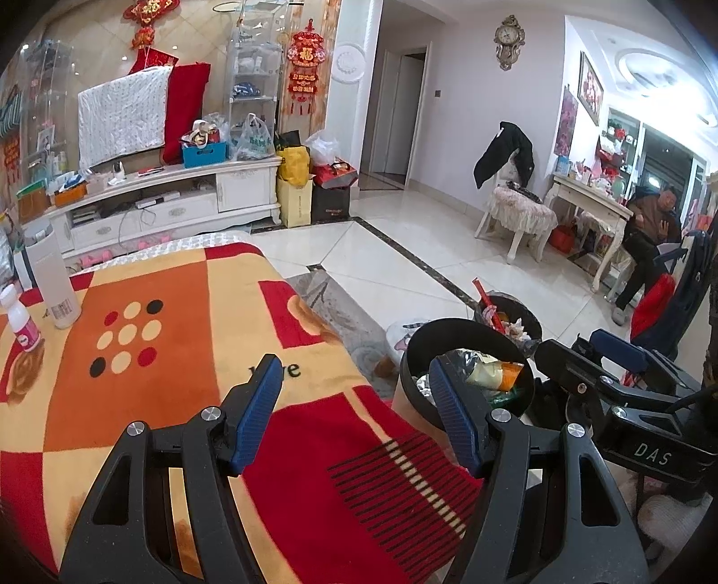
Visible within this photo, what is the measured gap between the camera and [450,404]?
0.289 feet

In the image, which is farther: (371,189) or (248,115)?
(371,189)

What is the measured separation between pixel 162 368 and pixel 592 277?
308.7cm

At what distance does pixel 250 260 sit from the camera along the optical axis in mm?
464

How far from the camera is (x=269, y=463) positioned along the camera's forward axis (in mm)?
198

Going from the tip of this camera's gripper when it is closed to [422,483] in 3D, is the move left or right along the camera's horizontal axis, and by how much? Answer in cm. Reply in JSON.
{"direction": "right", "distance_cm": 6.0}

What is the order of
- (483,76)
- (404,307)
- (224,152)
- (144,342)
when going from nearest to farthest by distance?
(144,342)
(404,307)
(224,152)
(483,76)

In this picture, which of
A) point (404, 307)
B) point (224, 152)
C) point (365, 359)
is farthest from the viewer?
point (224, 152)

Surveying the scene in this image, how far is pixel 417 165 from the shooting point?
3.138 m

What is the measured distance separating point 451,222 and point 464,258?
0.735 meters

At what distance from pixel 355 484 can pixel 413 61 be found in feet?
15.195

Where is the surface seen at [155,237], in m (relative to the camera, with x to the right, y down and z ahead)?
(-1.246, -0.351, 1.371)

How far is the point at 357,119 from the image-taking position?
6.716 ft

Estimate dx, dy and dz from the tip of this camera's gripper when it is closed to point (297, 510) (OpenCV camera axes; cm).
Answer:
(-4.6, 13.7, 3.6)

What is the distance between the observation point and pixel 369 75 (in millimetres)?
1847

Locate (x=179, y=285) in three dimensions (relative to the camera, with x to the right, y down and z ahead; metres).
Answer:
(-0.283, -0.013, 0.381)

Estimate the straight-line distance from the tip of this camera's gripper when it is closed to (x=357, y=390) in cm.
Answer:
16.6

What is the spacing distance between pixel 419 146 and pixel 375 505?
354.8cm

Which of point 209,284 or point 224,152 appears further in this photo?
point 224,152

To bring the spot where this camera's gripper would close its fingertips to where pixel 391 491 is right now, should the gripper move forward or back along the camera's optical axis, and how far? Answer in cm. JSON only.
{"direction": "forward", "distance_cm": 6.0}

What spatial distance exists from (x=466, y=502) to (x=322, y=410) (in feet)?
0.545

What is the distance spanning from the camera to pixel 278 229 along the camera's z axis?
1788 millimetres

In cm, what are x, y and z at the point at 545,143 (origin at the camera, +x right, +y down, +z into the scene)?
(164.0, -129.2, 170.8)

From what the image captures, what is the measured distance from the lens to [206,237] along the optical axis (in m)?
0.524

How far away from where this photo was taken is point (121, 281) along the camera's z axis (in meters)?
0.365

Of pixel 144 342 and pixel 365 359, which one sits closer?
pixel 144 342

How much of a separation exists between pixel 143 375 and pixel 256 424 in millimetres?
263
